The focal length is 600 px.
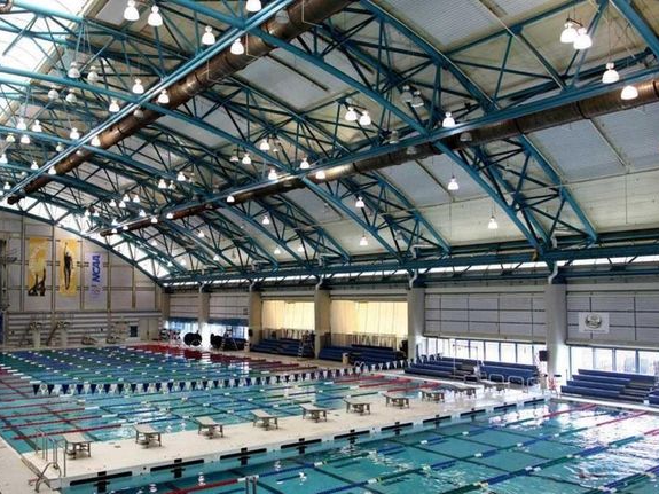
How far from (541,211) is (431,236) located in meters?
7.16

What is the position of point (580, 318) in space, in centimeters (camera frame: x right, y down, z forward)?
(1102, 313, 2737)

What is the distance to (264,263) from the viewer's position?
4442cm

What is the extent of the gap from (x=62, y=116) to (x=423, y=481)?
80.5 feet

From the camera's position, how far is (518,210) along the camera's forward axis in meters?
25.5

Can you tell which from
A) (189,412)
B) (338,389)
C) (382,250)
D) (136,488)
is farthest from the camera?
(382,250)

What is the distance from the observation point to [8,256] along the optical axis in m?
46.7

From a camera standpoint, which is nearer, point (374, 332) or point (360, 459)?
point (360, 459)

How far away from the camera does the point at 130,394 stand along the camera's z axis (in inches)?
1023

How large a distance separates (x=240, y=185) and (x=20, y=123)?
1085cm

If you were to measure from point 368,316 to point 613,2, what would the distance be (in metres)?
27.7

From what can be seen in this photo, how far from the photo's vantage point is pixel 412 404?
23.7m

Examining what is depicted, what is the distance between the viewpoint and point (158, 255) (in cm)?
5330

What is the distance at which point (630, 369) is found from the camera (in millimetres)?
26876

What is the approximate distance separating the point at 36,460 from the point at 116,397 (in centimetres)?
1131

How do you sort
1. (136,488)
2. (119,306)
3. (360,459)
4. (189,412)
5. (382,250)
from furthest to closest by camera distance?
(119,306) > (382,250) > (189,412) > (360,459) > (136,488)

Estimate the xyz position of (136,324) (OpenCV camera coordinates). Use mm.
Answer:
(-18271, 7399, 56015)

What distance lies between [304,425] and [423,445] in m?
3.72

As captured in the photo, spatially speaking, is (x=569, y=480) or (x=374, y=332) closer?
(x=569, y=480)

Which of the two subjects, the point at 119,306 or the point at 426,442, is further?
the point at 119,306

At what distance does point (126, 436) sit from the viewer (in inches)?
709

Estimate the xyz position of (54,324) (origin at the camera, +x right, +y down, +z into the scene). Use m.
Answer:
(-23.53, 6.68, 50.04)

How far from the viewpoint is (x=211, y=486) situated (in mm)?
13834
